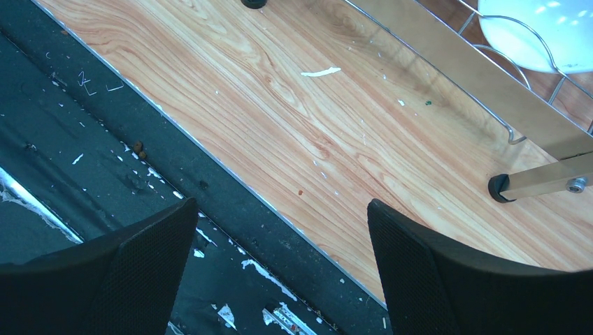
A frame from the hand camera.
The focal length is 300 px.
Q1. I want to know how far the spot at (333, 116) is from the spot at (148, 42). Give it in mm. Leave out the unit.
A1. 155

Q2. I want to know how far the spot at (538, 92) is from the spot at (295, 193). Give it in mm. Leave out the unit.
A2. 249

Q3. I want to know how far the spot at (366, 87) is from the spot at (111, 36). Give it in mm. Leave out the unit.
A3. 203

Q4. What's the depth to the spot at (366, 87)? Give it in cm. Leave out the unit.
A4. 24.9

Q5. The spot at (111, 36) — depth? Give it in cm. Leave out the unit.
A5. 22.7

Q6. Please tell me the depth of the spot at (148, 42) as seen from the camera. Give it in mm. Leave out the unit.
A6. 230

